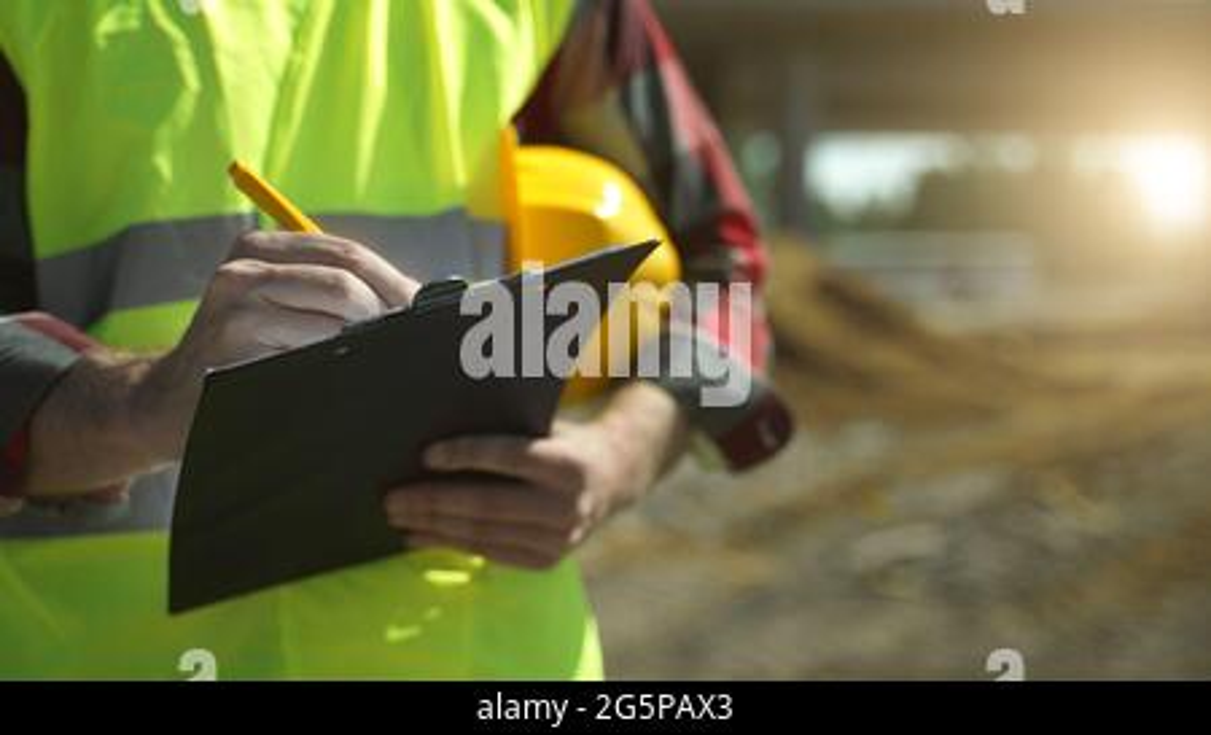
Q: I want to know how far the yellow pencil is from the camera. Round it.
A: 1.4 meters.
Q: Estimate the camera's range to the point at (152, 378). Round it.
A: 1.5 meters.
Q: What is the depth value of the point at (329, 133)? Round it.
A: 1.5 meters.
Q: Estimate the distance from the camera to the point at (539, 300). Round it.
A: 1.4 meters.
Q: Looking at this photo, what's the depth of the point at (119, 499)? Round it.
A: 1.5 meters.
